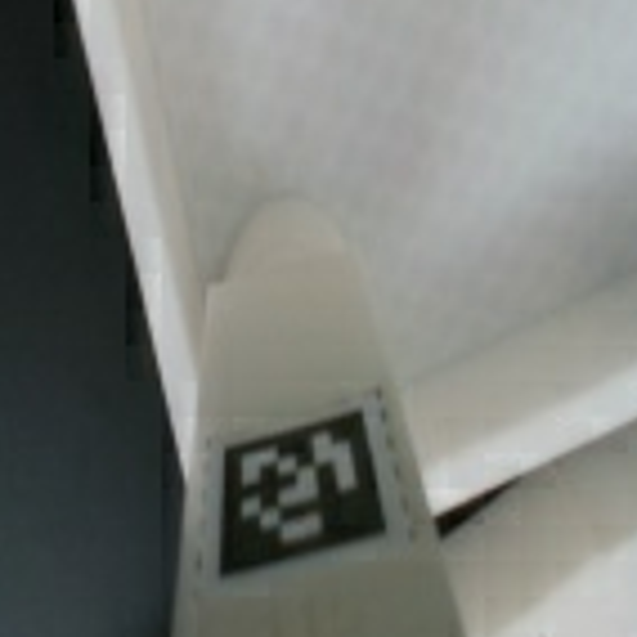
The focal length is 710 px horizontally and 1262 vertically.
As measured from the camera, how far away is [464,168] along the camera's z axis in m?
0.17

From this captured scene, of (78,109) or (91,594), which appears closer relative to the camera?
(78,109)

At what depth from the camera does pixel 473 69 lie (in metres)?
0.16

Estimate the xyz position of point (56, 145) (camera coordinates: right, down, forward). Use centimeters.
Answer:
(-6.1, -2.3, 16.2)

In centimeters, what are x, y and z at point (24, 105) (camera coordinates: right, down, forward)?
(-6.7, -2.7, 16.0)

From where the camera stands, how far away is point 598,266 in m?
0.17

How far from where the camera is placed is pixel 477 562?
0.566ft

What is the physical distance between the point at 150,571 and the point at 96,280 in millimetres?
46

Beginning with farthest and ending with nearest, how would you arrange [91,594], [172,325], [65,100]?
1. [91,594]
2. [65,100]
3. [172,325]

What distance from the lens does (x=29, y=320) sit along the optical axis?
0.17 metres

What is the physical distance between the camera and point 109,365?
0.17 m

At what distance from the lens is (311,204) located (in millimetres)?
166

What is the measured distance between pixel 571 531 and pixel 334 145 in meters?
0.07

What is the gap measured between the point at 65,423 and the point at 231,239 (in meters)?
0.05

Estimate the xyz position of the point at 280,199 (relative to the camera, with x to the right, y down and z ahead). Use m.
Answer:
(-0.009, -0.016, 0.165)

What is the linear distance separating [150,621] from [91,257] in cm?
5.8

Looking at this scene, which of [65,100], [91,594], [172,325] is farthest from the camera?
[91,594]

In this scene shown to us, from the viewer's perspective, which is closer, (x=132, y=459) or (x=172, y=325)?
(x=172, y=325)

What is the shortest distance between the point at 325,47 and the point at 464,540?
76 mm

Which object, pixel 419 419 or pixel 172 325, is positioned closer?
pixel 172 325

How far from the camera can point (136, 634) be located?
0.610ft

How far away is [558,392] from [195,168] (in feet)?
0.28

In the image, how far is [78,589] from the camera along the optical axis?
18.3 centimetres
